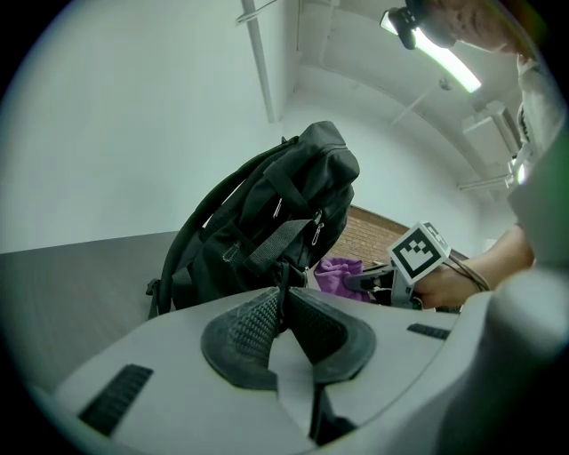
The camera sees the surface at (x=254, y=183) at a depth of 20.7 cm.
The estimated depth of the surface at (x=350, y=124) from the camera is 165.1 cm.
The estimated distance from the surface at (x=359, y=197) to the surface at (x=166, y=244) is 205.3 cm.
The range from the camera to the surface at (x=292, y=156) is 18.6 cm.
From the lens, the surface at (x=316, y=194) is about 20.2 cm away.
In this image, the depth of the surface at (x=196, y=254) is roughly 18.1 cm.
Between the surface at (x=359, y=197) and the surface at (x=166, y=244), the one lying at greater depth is the surface at (x=359, y=197).
